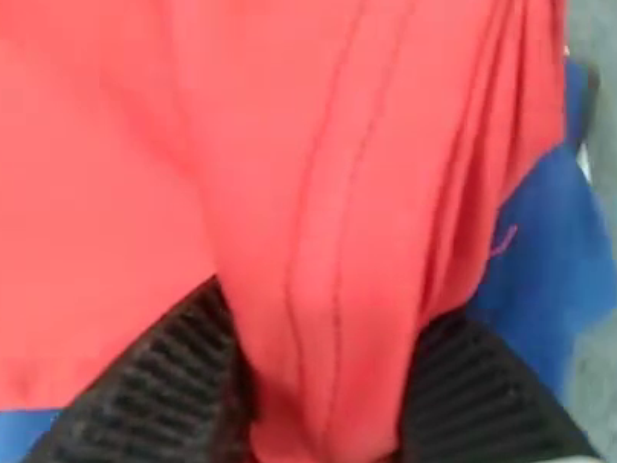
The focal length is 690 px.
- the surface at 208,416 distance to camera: 94mm
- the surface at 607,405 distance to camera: 264mm
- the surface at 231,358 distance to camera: 105mm
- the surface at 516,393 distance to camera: 95mm
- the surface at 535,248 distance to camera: 162mm
